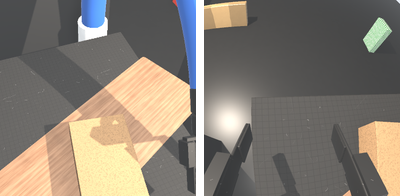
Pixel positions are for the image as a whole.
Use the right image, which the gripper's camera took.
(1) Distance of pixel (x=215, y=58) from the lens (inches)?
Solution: approx. 39.8 inches
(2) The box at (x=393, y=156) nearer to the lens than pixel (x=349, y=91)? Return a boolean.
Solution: true
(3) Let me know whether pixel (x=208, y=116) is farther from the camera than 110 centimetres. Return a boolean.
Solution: false
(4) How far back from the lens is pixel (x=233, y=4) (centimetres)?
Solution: approx. 96.4 centimetres
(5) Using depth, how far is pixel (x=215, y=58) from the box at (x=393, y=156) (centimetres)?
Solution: approx. 129.2 centimetres
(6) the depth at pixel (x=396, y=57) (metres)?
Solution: approx. 1.628 metres
